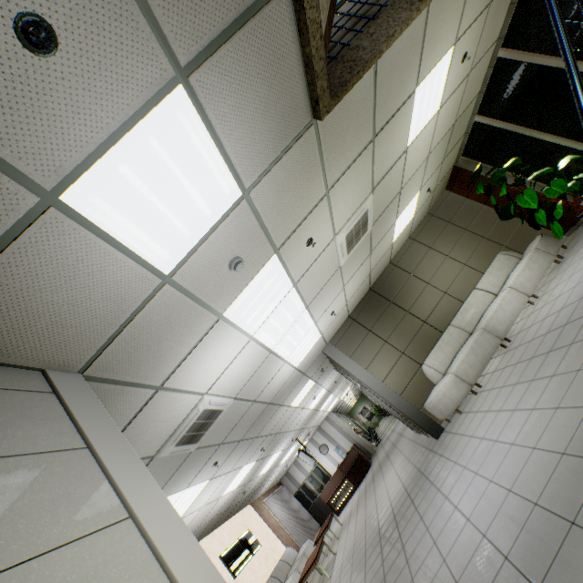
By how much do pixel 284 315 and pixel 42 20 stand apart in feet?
12.9

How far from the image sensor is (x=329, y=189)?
368cm

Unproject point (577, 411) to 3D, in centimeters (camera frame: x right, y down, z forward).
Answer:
(270, 113, 275)

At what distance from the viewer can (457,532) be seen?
3.31m

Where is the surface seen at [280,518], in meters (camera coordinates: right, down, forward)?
(-0.52, 10.41, 13.35)

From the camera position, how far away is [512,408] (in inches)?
160

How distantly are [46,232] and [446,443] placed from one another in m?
6.93

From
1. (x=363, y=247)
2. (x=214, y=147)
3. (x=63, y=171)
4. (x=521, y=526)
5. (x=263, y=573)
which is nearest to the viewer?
(x=63, y=171)

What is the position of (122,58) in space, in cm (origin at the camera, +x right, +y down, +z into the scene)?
(-84, -116, 145)

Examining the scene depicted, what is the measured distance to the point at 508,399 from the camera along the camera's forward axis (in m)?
4.38

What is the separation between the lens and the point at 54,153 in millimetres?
1441

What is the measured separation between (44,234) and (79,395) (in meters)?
1.14

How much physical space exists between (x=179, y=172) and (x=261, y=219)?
3.49 feet

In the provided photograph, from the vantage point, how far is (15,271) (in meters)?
1.58

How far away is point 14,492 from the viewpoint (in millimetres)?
1227

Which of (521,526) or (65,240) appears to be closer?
(65,240)

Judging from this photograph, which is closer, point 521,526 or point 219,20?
point 219,20

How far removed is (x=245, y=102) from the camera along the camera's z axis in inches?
82.7

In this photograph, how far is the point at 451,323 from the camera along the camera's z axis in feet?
24.0

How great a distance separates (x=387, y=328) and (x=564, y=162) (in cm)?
503

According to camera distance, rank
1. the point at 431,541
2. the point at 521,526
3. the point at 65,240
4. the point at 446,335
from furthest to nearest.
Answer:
1. the point at 446,335
2. the point at 431,541
3. the point at 521,526
4. the point at 65,240

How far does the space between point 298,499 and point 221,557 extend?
28.3 ft

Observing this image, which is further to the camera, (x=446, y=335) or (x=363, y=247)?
(x=446, y=335)
